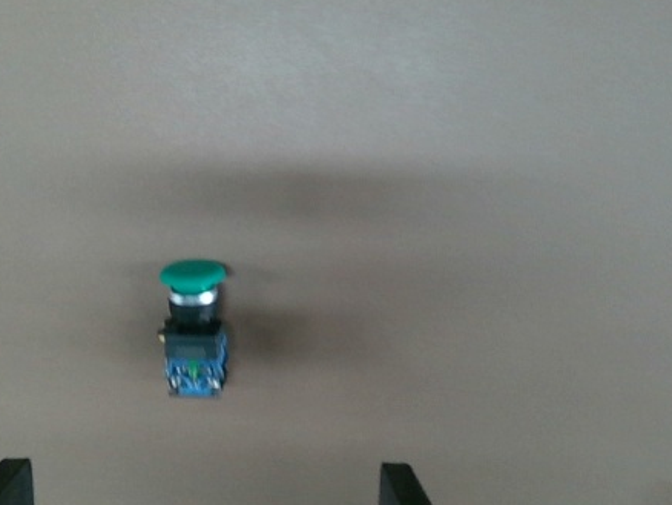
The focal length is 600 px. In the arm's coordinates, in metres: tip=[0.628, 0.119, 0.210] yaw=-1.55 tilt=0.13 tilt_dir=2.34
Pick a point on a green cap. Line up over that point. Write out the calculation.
Green cap: pixel (191, 275)
Where the gripper would land: (262, 289)
Offset right in the picture ≈ -0.040 m
Offset up in the picture ≈ 0.015 m
Picture right, in the arm's axes = (cos(yaw), sin(yaw)) = (cos(-1.55), sin(-1.55)) = (0.021, -1.000)
Picture up, in the arm's axes = (-sin(yaw), cos(yaw)) = (1.000, 0.021)
Move = offset right × picture right + offset up × picture up = -0.040 × (0.021, -1.000) + 0.015 × (1.000, 0.021) = (0.014, 0.040) m
Target = tip + move = (0.628, 0.119) + (0.014, 0.040) = (0.642, 0.159) m
Distance to move = √(0.014² + 0.040²) = 0.042 m
Lined up already (within 0.02 m)? 0.042 ≥ 0.02, so no
